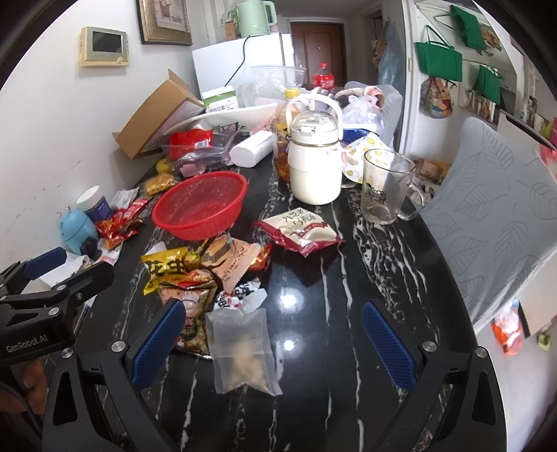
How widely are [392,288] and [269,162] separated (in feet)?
1.43

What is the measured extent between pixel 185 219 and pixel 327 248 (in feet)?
0.91

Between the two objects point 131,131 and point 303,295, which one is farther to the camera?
point 131,131

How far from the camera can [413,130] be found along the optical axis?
146.6 centimetres

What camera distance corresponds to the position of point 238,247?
260 millimetres

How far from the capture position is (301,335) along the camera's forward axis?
0.23m

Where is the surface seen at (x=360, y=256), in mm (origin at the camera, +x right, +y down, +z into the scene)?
(127, 28, 296)

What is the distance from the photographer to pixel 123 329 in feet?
0.78

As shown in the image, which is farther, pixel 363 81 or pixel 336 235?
pixel 363 81

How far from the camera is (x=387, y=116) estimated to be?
482mm

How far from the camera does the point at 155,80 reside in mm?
616

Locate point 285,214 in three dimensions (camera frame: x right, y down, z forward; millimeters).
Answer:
(17, -33, 305)

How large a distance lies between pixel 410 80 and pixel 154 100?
6.369 feet

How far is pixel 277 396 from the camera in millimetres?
177

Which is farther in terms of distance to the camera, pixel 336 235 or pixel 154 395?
pixel 336 235

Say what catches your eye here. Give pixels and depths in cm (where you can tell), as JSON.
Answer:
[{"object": "glossy black marble-look table", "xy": [313, 278], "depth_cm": 28.0}, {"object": "clear plastic bag", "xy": [244, 351]}, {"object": "glass mug", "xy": [383, 184]}]

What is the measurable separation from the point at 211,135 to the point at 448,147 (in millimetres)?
2256

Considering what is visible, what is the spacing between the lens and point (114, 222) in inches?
16.10
